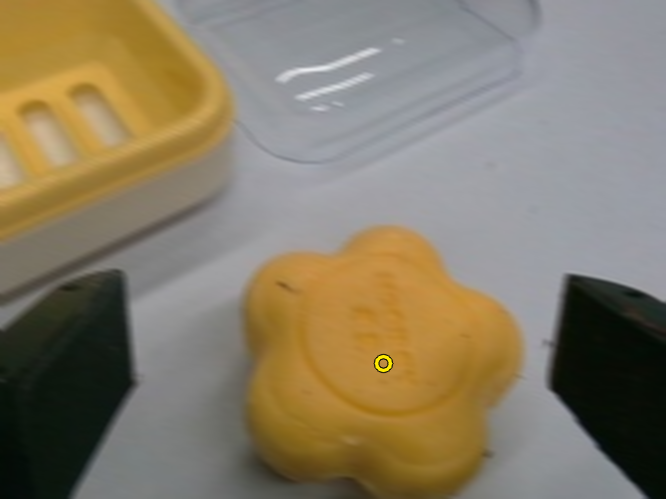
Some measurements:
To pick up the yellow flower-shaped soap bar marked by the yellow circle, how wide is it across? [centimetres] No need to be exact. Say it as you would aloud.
Six centimetres.
